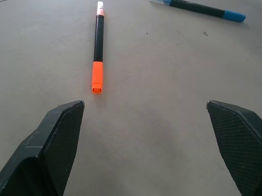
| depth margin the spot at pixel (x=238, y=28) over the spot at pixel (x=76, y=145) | 17.3 centimeters. |
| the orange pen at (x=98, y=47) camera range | 18.6 centimeters. |
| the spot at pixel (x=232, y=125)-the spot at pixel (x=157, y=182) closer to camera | The spot at pixel (x=232, y=125). |
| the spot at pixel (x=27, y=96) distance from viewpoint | 14.6 centimeters. |
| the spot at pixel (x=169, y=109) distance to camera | 16.2 centimeters. |
